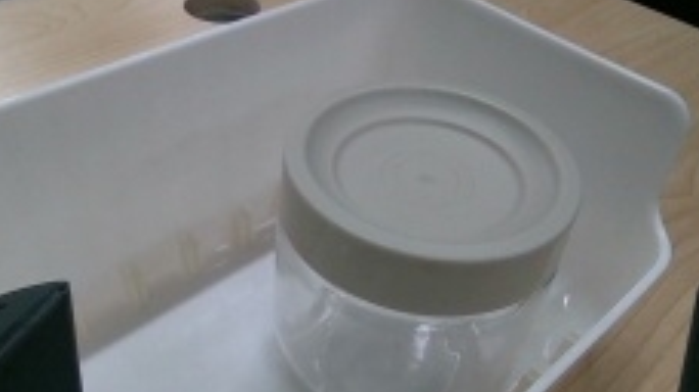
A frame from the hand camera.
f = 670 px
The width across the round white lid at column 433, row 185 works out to 7.2 cm.
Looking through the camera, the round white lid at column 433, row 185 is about 17.5 cm away.
